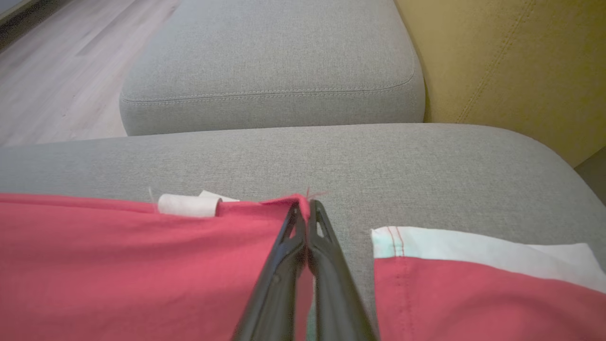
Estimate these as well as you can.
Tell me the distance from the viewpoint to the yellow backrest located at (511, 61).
Somewhere near 26.7 centimetres.
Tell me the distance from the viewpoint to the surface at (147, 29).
Somewhere near 132.6 centimetres.
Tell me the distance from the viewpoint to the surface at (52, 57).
Somewhere near 128.0 centimetres.
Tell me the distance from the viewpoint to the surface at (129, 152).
Somewhere near 26.3 centimetres.
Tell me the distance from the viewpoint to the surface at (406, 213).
Somewhere near 19.1 centimetres.
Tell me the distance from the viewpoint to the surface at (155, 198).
Somewhere near 21.2 centimetres.
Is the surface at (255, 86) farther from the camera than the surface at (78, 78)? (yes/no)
No.
